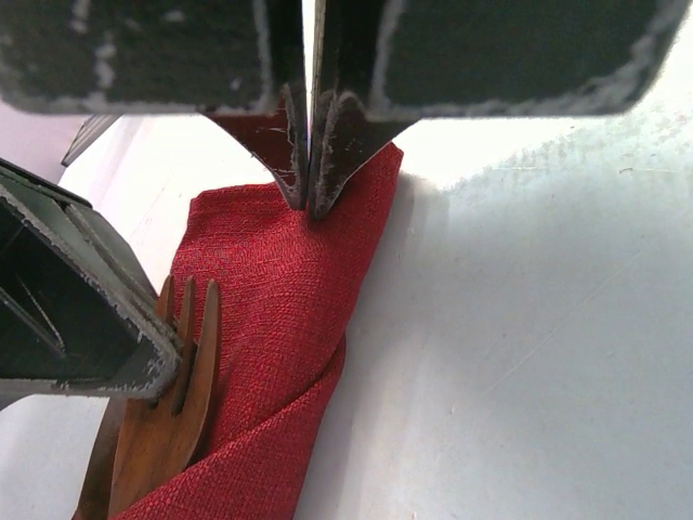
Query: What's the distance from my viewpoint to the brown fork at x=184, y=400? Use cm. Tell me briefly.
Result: That's 12.7 centimeters.
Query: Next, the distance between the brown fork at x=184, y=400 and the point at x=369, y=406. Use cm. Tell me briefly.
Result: They're about 5.3 centimeters apart.
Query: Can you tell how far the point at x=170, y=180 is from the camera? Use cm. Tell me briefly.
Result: I'd estimate 30.1 centimeters.
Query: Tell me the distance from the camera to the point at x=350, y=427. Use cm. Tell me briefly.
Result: Somewhere near 11.5 centimeters.
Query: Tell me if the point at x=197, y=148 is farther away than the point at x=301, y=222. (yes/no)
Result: yes
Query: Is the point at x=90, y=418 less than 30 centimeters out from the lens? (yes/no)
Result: yes
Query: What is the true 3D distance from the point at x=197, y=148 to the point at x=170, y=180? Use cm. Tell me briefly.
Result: The distance is about 3.0 centimeters.
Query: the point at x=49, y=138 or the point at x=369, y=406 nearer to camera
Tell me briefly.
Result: The point at x=369, y=406 is closer to the camera.
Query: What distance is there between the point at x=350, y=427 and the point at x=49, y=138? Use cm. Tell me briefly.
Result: ~79.3 centimeters
